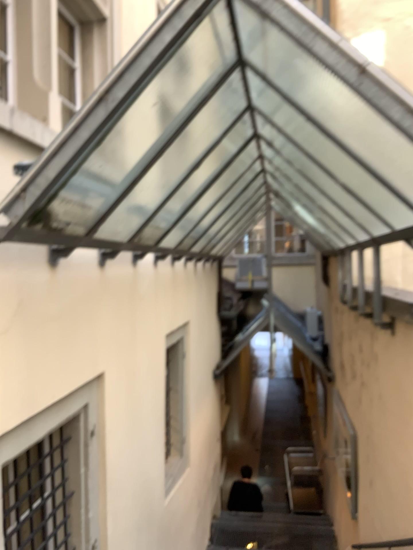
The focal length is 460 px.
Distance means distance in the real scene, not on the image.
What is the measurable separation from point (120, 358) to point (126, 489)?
0.94 m

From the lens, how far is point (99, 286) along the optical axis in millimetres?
2777

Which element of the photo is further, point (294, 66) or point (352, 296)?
point (352, 296)

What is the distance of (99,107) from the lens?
5.06ft

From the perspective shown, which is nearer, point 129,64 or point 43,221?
point 129,64

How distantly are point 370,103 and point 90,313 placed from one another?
1853 mm

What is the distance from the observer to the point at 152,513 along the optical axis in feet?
12.8

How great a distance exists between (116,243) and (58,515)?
1.56 m

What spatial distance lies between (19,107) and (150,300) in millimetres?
1948

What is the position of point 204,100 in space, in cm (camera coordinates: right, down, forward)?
(-1, -78, 211)

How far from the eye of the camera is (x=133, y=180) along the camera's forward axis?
7.15 feet

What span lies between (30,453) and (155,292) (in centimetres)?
195

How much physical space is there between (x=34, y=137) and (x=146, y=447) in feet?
8.78

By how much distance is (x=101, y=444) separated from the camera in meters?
2.87

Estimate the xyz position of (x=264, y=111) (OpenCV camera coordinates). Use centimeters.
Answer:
(31, -88, 254)

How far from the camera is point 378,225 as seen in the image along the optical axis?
2.86m

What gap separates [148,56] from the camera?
1.52 m

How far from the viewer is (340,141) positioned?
1.95 meters

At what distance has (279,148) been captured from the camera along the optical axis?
284 cm

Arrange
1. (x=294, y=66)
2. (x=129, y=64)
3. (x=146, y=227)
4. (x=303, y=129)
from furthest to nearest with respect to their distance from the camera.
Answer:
(x=146, y=227) → (x=303, y=129) → (x=294, y=66) → (x=129, y=64)

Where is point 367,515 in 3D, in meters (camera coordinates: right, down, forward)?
(1.39, 2.11, 4.03)

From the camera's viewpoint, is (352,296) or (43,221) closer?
(43,221)

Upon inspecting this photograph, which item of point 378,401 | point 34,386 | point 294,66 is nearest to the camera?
point 294,66
